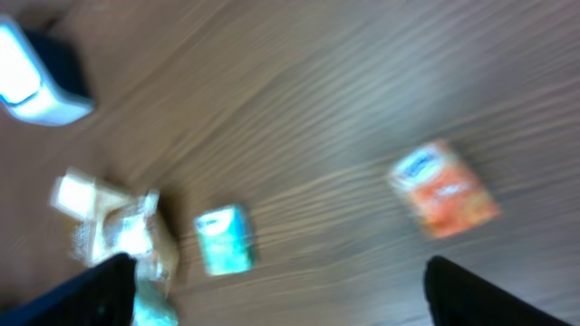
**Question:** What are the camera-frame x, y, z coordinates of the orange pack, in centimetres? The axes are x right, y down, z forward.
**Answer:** (12.7, 2.2, 24.0)

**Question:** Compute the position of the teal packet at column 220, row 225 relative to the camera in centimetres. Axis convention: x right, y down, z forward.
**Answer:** (-7.6, 7.3, 33.5)

